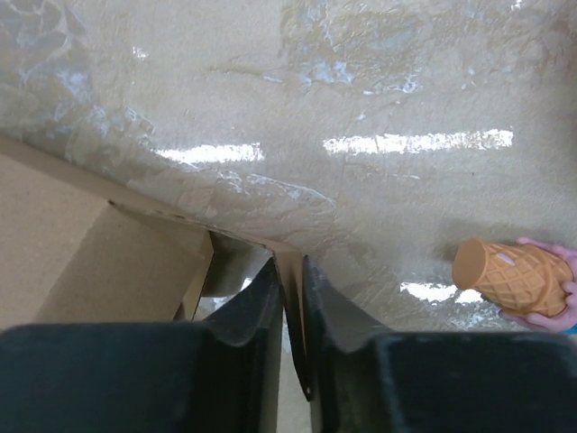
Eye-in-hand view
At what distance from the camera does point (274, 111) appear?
19.6 centimetres

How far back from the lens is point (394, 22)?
18.0 centimetres

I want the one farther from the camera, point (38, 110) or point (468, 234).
Point (38, 110)

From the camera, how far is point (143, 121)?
21.4 centimetres

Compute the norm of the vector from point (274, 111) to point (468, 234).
12.1 centimetres

